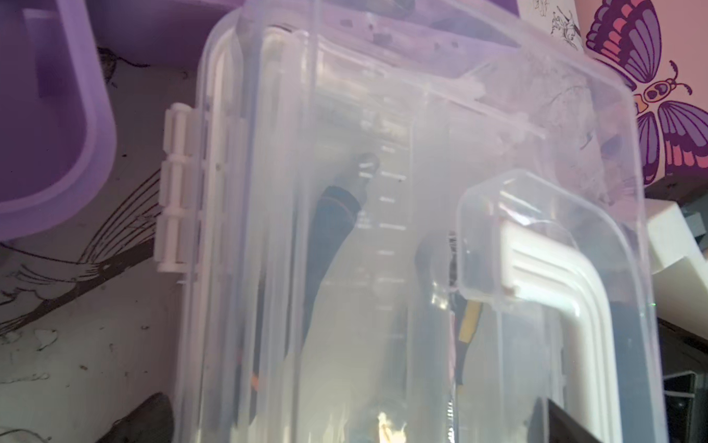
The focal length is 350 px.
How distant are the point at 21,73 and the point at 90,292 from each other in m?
0.085

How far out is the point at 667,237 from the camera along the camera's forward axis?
175 mm

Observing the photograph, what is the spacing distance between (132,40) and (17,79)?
0.046m

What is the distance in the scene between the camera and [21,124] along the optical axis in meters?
0.134

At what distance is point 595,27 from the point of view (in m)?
0.579

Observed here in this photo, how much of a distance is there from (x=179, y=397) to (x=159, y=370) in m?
0.079

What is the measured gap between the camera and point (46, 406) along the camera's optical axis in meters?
0.132

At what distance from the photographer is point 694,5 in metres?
0.496

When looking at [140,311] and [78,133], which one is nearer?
[78,133]

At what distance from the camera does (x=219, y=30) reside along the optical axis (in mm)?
106

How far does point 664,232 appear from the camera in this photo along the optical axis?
6.87 inches

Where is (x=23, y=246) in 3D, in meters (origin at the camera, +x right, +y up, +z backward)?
(-0.125, -0.009, -0.132)

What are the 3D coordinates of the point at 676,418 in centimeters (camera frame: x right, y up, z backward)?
(16.6, -9.5, -18.2)

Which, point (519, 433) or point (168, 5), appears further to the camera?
point (519, 433)

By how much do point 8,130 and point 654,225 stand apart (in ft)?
0.940

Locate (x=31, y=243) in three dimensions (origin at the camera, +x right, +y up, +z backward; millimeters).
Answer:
(-124, -8, -133)

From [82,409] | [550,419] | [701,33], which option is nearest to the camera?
[550,419]

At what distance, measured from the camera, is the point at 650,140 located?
1.818 ft

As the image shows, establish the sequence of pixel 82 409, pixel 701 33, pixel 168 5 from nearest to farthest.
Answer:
pixel 168 5, pixel 82 409, pixel 701 33

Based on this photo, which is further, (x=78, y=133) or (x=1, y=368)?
(x=1, y=368)

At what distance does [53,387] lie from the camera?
5.28 inches

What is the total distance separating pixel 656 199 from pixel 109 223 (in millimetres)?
269

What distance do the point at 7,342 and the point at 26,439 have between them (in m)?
0.034
